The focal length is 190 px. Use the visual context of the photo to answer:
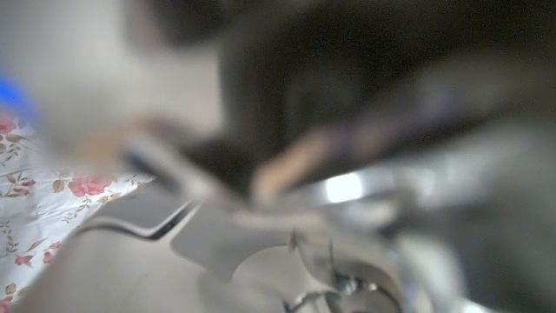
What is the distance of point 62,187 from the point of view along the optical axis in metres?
0.485

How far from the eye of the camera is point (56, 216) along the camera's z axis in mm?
482

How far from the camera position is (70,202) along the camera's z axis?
49.5 centimetres

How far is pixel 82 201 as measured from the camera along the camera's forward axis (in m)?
0.510

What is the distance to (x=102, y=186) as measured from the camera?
0.533m

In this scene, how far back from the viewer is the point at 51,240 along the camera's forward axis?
1.571ft
